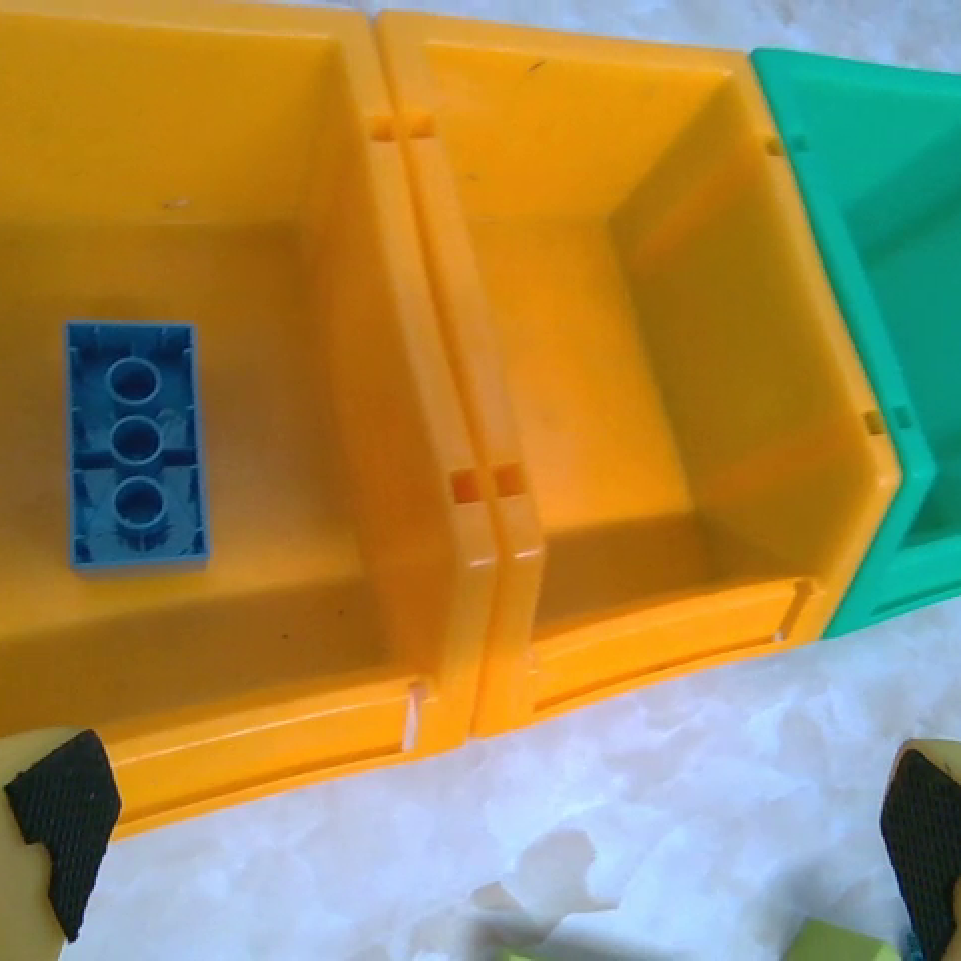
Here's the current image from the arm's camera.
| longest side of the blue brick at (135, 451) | 62 millimeters |
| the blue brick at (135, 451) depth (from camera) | 206 millimeters |
